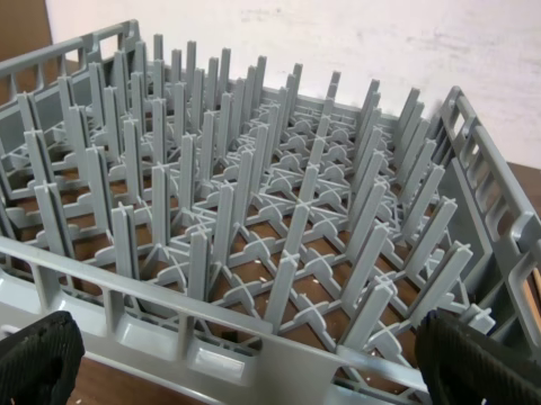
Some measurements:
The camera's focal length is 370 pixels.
(1) Of the point at (496, 44) and the point at (480, 214), is the latter farther from the camera?
Solution: Nope.
(2) Camera distance of the plain pale wall near (388, 56)?
Solution: 0.537 m, roughly.
(3) The point at (513, 286) is it farther from camera than the point at (138, 82)?
Solution: Nope.
(4) The point at (133, 23) is how far from the camera?
Solution: The camera is 0.544 m from the point at (133, 23).
